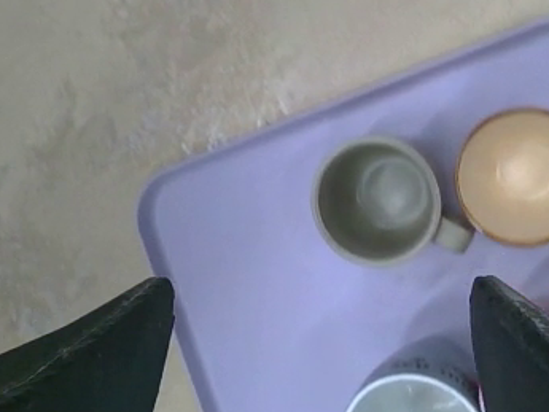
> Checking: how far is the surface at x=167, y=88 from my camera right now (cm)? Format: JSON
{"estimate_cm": 41}
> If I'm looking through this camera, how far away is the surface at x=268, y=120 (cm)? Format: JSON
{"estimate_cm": 39}
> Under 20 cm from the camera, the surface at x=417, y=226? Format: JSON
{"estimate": false}
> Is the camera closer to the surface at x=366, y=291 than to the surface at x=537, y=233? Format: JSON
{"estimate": false}
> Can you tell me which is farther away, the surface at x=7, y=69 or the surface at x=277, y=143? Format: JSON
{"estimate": "surface at x=7, y=69"}
